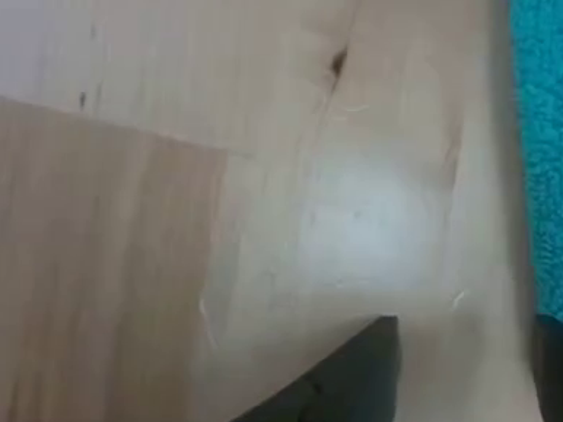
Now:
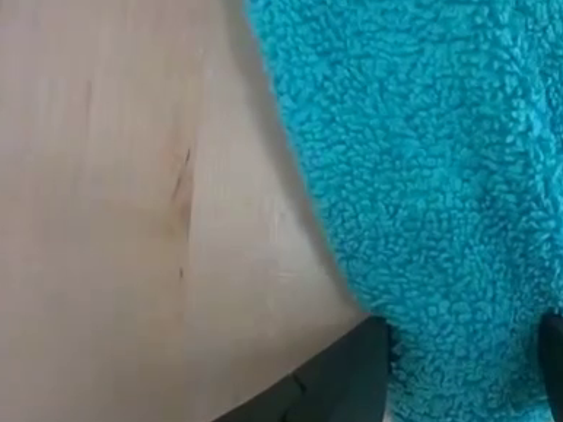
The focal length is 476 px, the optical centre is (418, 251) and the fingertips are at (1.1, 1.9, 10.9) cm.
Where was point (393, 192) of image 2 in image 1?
out of view
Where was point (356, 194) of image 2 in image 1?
out of view
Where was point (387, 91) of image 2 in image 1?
out of view
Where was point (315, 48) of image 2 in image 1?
[562, 52]
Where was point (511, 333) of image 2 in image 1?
out of view
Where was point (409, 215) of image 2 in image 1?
out of view
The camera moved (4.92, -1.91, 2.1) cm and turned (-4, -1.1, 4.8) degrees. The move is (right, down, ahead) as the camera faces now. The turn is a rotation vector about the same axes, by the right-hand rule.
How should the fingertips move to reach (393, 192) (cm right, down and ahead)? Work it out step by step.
Match in image 1: out of view, so can't triangulate
Depth by eye ~ 9.9 cm
Right of the camera = (x - centre x) * depth / focal length = (393 - 418) * 9.9 / 476 = -0.5 cm
Down from the camera = (y - centre y) * depth / focal length = (192 - 251) * 9.9 / 476 = -1.2 cm
Offset = (right, down, depth) - fingertips = (-0.5, -1.2, 9.9) - (1.1, 1.9, 10.9) = (-1.6, -3.1, -1.0) cm
If I closed now, would that point be between the fingertips? no
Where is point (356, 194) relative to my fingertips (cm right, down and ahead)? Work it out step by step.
Match in image 1: out of view, so can't triangulate
Depth by eye ~ 9.7 cm
Right of the camera = (x - centre x) * depth / focal length = (356 - 418) * 9.7 / 476 = -1.3 cm
Down from the camera = (y - centre y) * depth / focal length = (194 - 251) * 9.7 / 476 = -1.2 cm
Offset = (right, down, depth) - fingertips = (-1.3, -1.2, 9.7) - (1.1, 1.9, 10.9) = (-2.4, -3.1, -1.2) cm
If I closed now, would that point be between the fingertips? no
